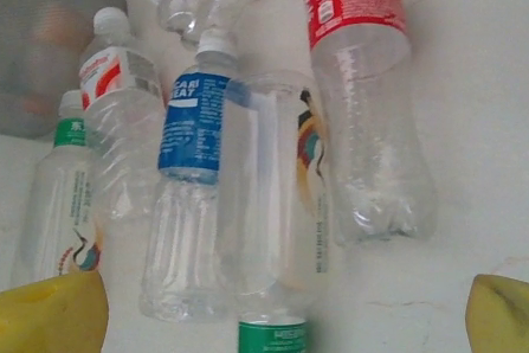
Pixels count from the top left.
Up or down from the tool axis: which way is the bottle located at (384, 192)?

Shift down.

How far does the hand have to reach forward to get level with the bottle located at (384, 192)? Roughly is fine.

About 13 centimetres.

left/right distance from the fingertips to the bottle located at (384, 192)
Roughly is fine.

5 centimetres to the right, roughly.

